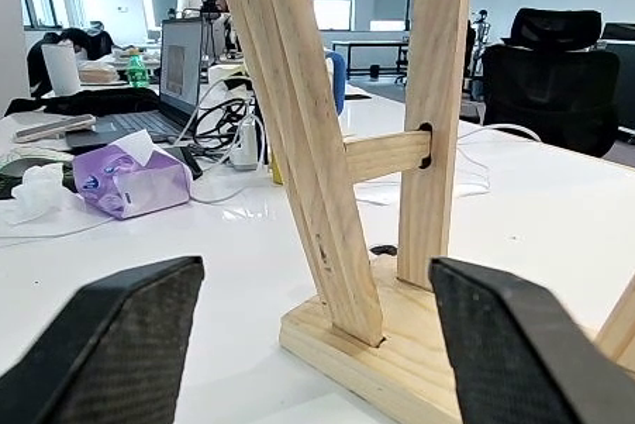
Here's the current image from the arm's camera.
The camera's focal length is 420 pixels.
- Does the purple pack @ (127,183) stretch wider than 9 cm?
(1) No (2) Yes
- (2) Yes
